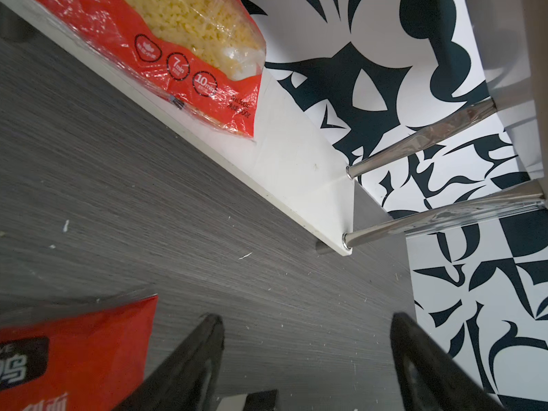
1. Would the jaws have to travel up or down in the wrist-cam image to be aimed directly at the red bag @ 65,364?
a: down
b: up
a
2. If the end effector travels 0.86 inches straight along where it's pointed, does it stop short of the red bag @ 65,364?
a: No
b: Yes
b
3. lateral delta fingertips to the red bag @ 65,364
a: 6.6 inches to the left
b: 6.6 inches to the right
a
